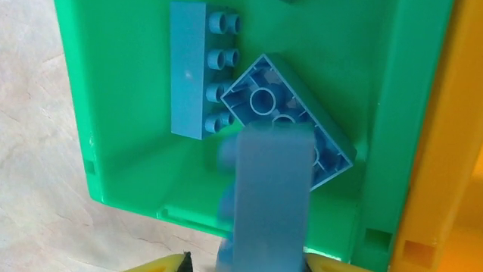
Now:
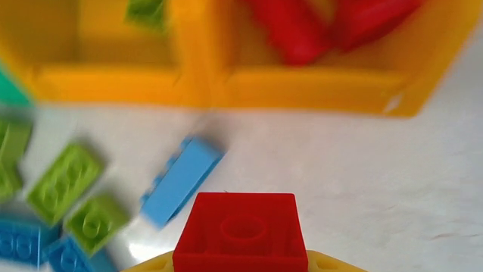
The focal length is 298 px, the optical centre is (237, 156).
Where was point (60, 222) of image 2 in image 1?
out of view
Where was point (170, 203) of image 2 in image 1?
out of view
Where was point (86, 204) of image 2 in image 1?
out of view
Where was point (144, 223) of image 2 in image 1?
out of view
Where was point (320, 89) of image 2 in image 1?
out of view
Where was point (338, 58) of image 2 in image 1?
out of view
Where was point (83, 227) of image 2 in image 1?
out of view
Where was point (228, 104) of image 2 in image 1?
out of view
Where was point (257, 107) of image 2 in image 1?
out of view
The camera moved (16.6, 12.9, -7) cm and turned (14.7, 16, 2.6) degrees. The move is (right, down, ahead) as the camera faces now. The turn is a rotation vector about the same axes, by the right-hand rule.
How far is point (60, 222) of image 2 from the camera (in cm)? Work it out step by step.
In image 1: out of view, so can't triangulate
Depth ≈ 23.8 cm
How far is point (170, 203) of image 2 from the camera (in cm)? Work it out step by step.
In image 1: out of view, so can't triangulate
Depth ≈ 19.4 cm
